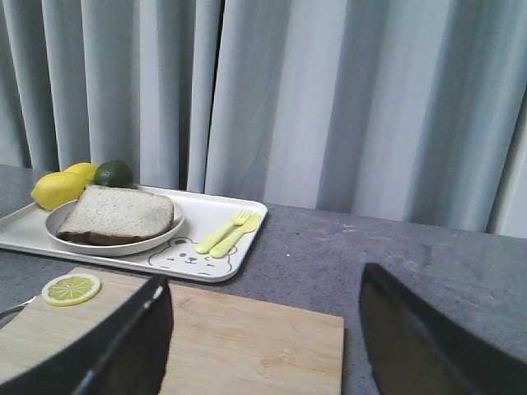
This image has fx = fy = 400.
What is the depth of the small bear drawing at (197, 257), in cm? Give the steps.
Real size ≈ 10.5 cm
Endpoints: (160, 250), (231, 264)
Size in pixels = √((231 - 160)² + (264 - 250)²) = 72 px
Depth = focal length · real size / size in pixels = 400 · 10.5 / 72 = 58.3 cm
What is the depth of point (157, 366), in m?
0.096
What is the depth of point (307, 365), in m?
0.372
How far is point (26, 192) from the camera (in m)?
0.747
